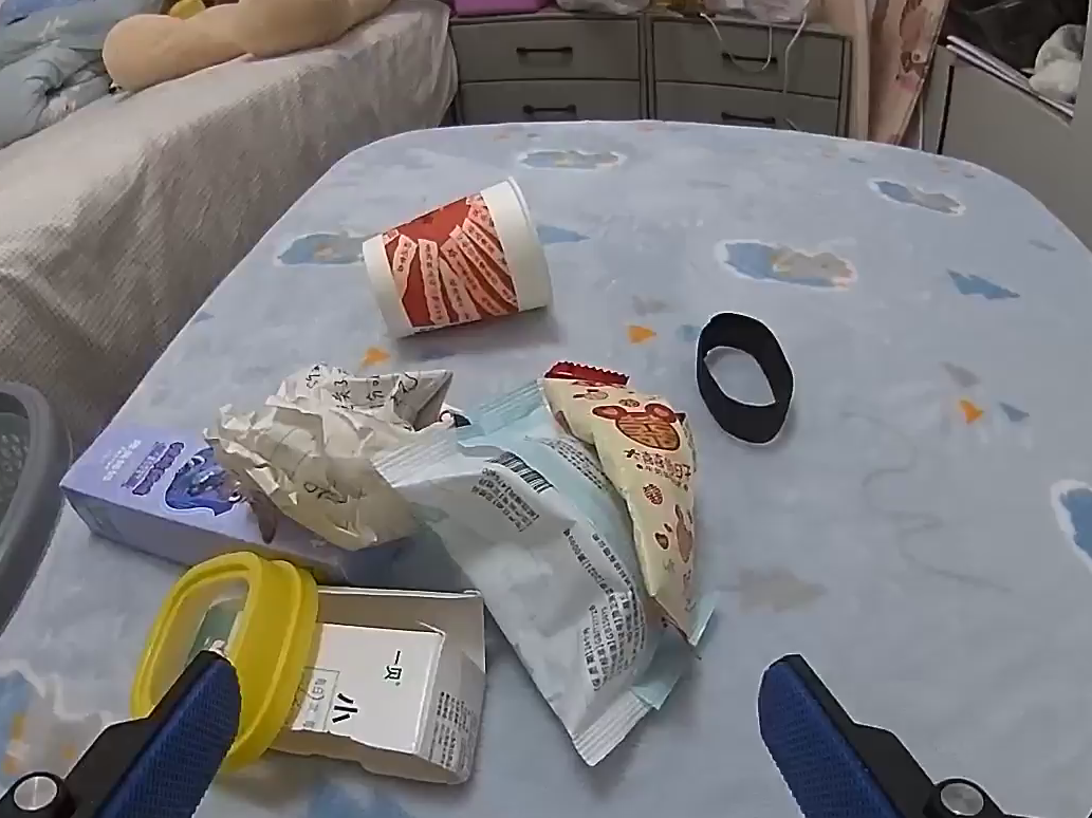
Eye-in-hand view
To tow the purple box at x=152, y=495 toward the nearer side edge of the picture, do you pull it right?
[A] no [B] yes
[A] no
Poking the purple box at x=152, y=495 so it moves toward the image's vertical centre line: left or right side?
[A] right [B] left
[B] left
